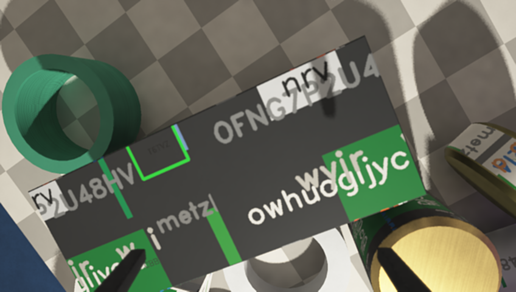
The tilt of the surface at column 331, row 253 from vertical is 90°.
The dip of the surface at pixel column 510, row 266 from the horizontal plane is 29°.
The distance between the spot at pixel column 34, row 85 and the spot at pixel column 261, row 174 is 23 cm.
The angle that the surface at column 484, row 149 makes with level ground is 62°.
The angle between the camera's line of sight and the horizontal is 78°.
